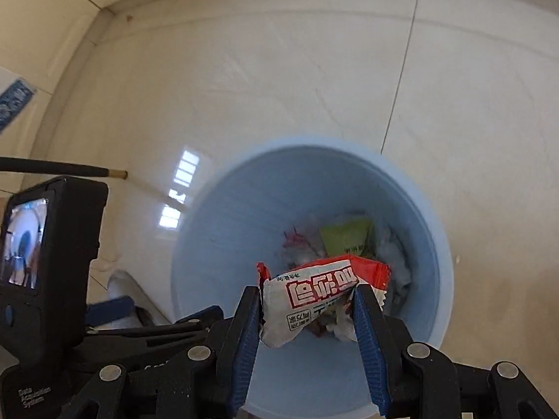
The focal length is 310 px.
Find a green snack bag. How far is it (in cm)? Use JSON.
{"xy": [346, 237], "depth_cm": 43.3}
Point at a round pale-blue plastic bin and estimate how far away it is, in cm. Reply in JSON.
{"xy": [225, 227], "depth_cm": 32.8}
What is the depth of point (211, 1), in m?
0.70
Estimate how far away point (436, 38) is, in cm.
49.0
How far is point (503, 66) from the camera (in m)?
0.44
